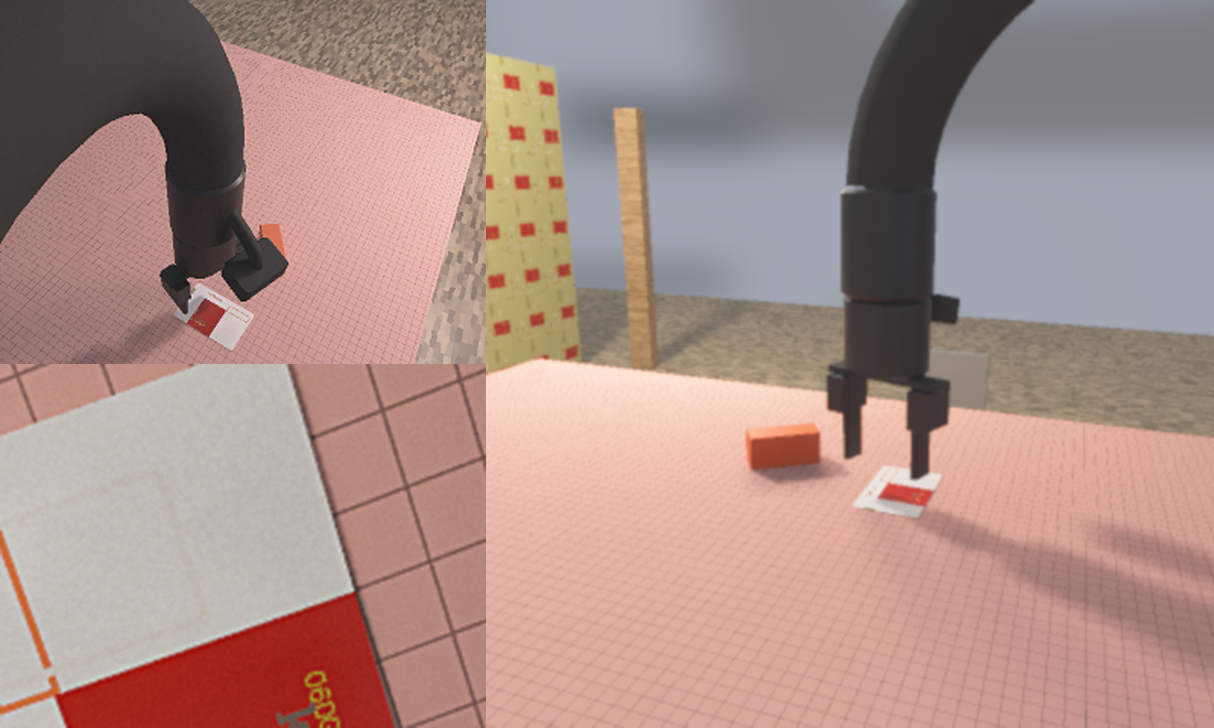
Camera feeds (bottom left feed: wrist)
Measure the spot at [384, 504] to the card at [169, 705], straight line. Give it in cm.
3.7 centimetres
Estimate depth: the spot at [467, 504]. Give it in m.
0.141 metres
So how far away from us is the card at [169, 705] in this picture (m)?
0.138 metres
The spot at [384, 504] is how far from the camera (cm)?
14.0 centimetres
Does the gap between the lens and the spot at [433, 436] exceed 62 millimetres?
Yes
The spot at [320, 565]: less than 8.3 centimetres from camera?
No
